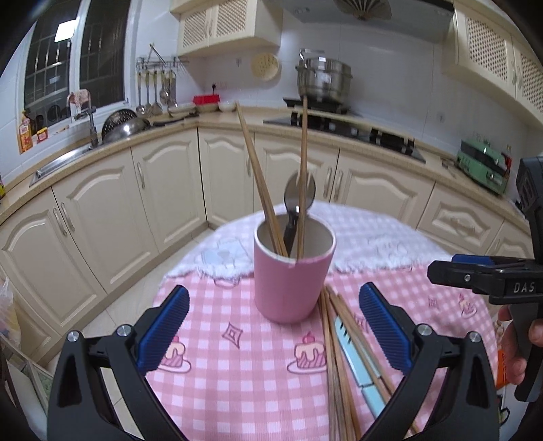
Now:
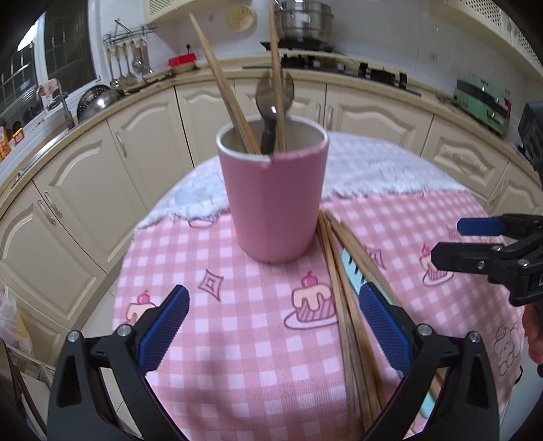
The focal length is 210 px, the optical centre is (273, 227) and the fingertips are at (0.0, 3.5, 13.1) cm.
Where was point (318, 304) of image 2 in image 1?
[314, 356]
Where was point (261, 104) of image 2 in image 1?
[289, 204]
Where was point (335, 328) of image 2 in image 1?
[324, 374]
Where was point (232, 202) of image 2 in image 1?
[260, 280]
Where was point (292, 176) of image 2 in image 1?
[307, 273]
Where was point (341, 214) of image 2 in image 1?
[339, 287]
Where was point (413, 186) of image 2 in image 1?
[403, 261]
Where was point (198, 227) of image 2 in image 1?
[222, 287]
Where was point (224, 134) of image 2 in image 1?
[259, 226]
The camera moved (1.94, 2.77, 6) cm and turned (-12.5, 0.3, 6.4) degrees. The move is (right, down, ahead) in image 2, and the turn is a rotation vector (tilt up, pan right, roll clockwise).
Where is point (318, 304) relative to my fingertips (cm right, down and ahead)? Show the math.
In image 1: (314, 356)
Lens distortion: too large to triangulate
Depth by eye ≈ 16.6 cm
Right of the camera ≈ 3.8 cm
Down from the camera ≈ 6.5 cm
From the fingertips = (right, down, depth) - fingertips = (3.8, 6.5, 16.6) - (0.0, 3.5, 13.1) = (3.8, 3.0, 3.5) cm
Between the fingers? no
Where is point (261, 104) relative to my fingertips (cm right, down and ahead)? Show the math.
In image 1: (289, 204)
Lens distortion: too large to triangulate
Depth by eye ≈ 15.5 cm
Right of the camera ≈ -1.1 cm
Down from the camera ≈ -10.3 cm
From the fingertips = (right, down, depth) - fingertips = (-1.1, -10.3, 15.5) - (0.0, 3.5, 13.1) = (-1.1, -13.8, 2.4) cm
Between the fingers? no
